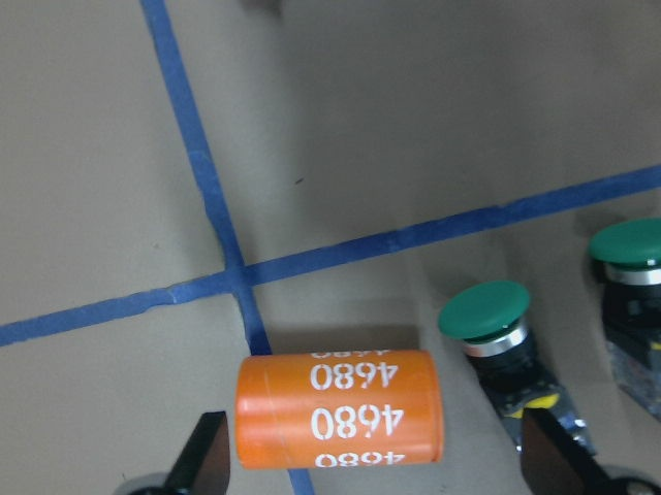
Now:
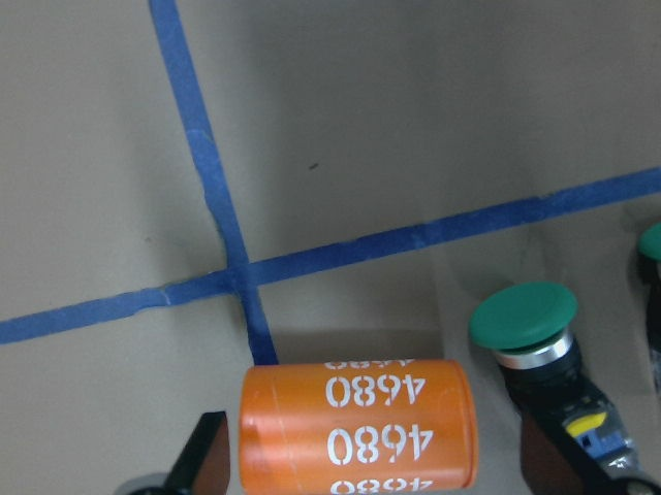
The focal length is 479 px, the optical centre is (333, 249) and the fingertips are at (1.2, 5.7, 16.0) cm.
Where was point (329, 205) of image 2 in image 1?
[314, 215]
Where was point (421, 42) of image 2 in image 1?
[391, 73]
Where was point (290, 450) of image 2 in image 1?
[280, 427]
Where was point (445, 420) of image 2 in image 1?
[414, 400]
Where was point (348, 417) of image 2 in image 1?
[330, 398]
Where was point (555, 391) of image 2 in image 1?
[514, 376]
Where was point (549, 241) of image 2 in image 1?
[510, 245]
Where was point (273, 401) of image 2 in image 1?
[265, 386]
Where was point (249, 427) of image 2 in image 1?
[244, 408]
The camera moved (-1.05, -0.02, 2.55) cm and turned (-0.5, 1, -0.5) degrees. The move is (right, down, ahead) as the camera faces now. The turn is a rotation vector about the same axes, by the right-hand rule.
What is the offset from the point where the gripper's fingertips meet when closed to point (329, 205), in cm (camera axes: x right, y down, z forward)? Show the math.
Match in image 1: (314, 215)
Lens distortion: small
Corrected for the turn = (314, 215) rotated by (0.5, -1, 0.5) degrees = (306, 211)
Shift in x = 306 - 329 = -23 px
Pixels from centre = 306 - 333 = -27 px
Depth = (focal length × move right - pixels from centre × move ahead) / shift = (479 × (-1.05) - (-27) × 2.55) / (-23) = (-502.95 - (-68.85)) / (-23) = -434.1 / (-23) = 18.9 cm
Right of the camera = (x - centre x) × depth / focal length = (329 - 333) × 18.9 / 479 = -0.2 cm
Down from the camera = (y - centre y) × depth / focal length = (205 - 249) × 18.9 / 479 = -1.7 cm
Offset = (right, down, depth) - fingertips = (-0.2, -1.7, 18.9) - (1.2, 5.7, 16.0) = (-1.4, -7.4, 2.9) cm
Between the fingers? no
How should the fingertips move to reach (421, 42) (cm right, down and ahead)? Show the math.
Match in image 1: (391, 73)
Lens distortion: small
Corrected for the turn = (391, 73) rotated by (0.5, -1, 0.5) degrees = (384, 69)
Shift in x = 384 - 421 = -37 px
Pixels from centre = 384 - 333 = 51 px
Depth = (focal length × move right - pixels from centre × move ahead) / shift = (479 × (-1.05) - 51 × 2.55) / (-37) = (-502.95 - 130.05) / (-37) = -633 / (-37) = 17.1 cm
Right of the camera = (x - centre x) × depth / focal length = (421 - 333) × 17.1 / 479 = 3.1 cm
Down from the camera = (y - centre y) × depth / focal length = (42 - 249) × 17.1 / 479 = -7.4 cm
Offset = (right, down, depth) - fingertips = (3.1, -7.4, 17.1) - (1.2, 5.7, 16.0) = (1.9, -13.1, 1.1) cm
Between the fingers? no
